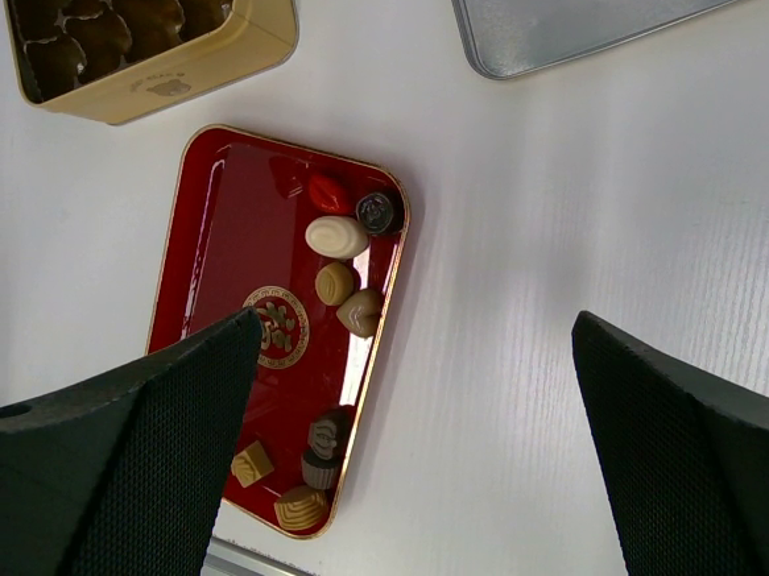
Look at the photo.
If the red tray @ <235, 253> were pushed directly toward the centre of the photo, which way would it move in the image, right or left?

right

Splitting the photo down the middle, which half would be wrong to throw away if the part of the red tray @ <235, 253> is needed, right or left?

left

